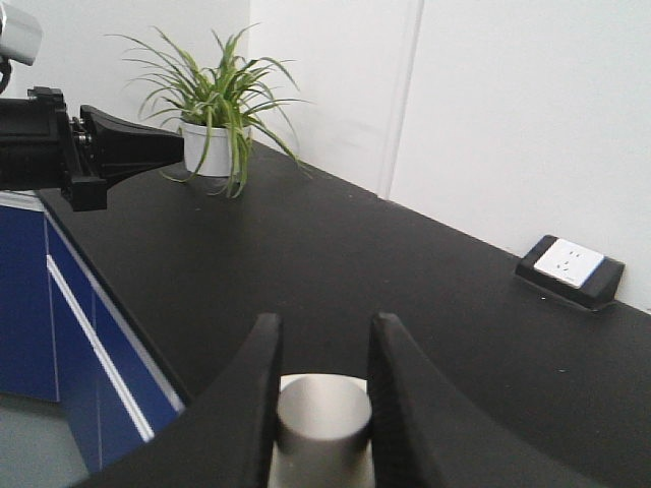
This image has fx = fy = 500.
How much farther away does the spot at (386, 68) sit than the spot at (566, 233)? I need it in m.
0.29 meters
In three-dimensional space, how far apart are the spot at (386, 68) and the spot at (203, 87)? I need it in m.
0.46 meters
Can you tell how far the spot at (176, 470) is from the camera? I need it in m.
0.07 meters
